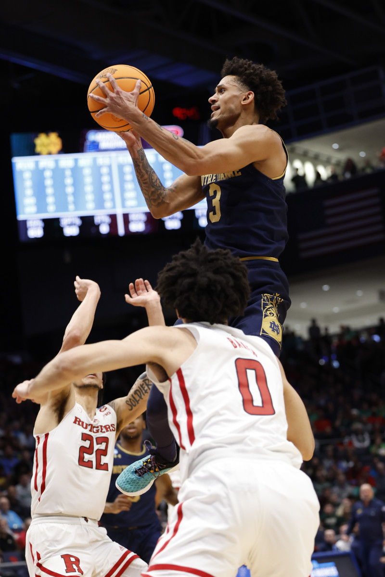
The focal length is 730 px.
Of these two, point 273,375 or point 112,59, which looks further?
point 112,59

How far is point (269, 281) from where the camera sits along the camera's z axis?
3.85 metres

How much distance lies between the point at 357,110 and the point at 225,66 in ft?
56.2

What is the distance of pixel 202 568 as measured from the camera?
8.27ft

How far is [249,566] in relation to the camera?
2727 millimetres

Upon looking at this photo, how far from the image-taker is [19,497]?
497 inches

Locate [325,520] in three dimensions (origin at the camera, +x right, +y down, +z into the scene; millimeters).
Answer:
(2496, 4363, 13680)

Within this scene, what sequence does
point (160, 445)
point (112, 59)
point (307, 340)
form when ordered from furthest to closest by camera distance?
point (307, 340) → point (112, 59) → point (160, 445)

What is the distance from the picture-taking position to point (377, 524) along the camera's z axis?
11.8 m

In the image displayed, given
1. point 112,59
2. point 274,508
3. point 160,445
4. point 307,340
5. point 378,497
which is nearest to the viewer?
point 274,508

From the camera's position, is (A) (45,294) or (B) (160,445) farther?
(A) (45,294)

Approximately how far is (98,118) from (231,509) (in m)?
2.25

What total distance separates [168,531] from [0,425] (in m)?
13.8

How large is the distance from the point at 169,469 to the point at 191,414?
1525 millimetres

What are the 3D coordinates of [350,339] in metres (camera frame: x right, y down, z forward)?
(4.84, 1.57, 22.30)

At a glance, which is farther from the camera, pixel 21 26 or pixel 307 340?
pixel 307 340

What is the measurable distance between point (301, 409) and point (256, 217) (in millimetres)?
1163

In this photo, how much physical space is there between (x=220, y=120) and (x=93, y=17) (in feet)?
45.5

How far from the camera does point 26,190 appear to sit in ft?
53.8

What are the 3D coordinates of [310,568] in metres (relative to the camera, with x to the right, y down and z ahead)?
(0.46, 1.10, 2.86)

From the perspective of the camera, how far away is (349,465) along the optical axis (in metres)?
15.9

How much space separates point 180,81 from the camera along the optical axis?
20.2 meters

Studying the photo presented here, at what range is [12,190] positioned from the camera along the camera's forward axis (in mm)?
18359
